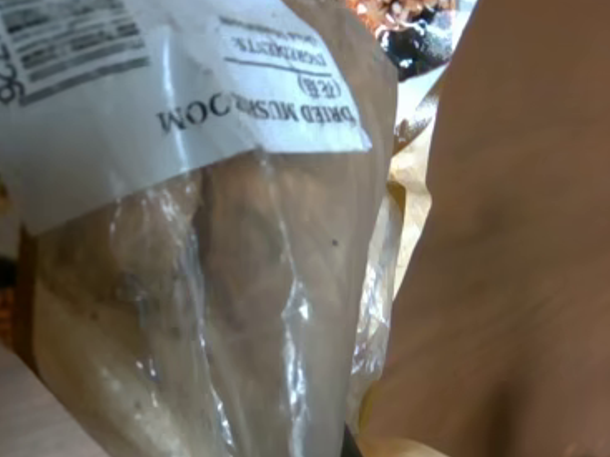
Taking depth into account, the point at 34,381 and the point at 409,321 are 31.1 centimeters apart.
Taking depth into account, the point at 504,73 and the point at 605,47 are 14.8 centimeters apart.
Taking depth into account, the point at 461,369 and the point at 457,125 are 22.6 centimeters apart.
